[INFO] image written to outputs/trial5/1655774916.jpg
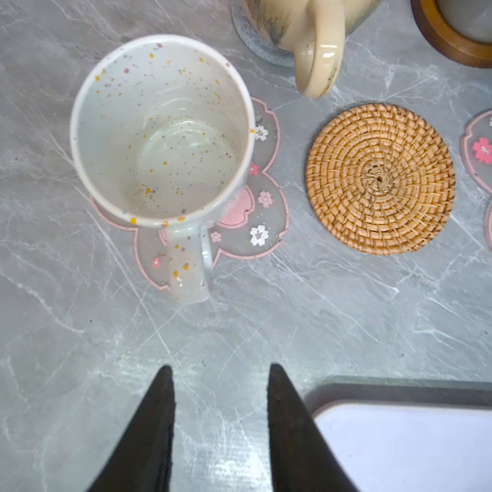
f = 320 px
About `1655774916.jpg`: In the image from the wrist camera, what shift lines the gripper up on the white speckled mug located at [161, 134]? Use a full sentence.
To aim the arm at the white speckled mug located at [161, 134], jog it 1.8 inches left and 0.8 inches up.
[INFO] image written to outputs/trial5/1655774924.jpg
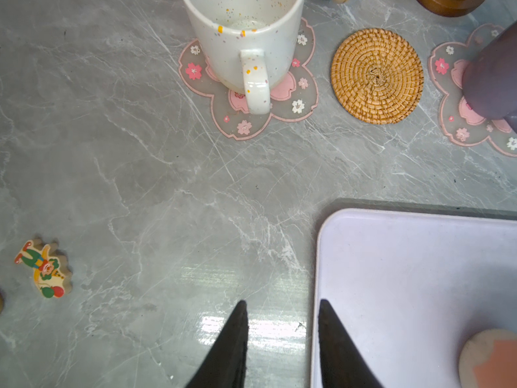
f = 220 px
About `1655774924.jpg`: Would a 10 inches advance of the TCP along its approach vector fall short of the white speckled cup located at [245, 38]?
no
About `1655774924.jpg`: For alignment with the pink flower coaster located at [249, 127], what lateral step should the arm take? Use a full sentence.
Measured left/right from the fingertips, the pink flower coaster located at [249, 127] sits 1.5 inches left.
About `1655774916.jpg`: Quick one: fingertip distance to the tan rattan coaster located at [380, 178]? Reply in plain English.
Straight-line range from the fingertips to the tan rattan coaster located at [380, 178]: 7.7 inches.
